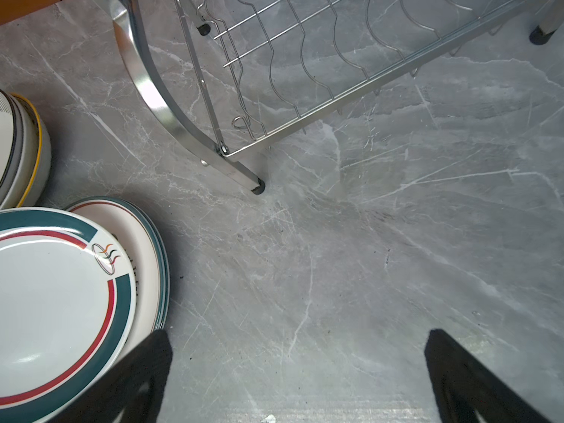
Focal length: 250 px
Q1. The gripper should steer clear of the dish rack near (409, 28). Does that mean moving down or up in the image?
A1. down

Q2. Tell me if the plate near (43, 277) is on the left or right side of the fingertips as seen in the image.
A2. left

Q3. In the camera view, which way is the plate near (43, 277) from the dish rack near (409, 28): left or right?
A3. left

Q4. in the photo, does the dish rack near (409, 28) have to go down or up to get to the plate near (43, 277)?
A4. down

